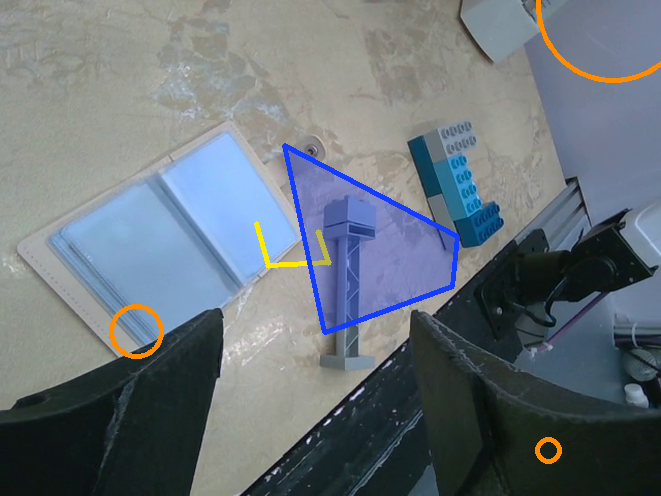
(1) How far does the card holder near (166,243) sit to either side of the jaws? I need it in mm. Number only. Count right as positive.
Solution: -97
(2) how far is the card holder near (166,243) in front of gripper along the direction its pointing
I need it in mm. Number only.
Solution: 90
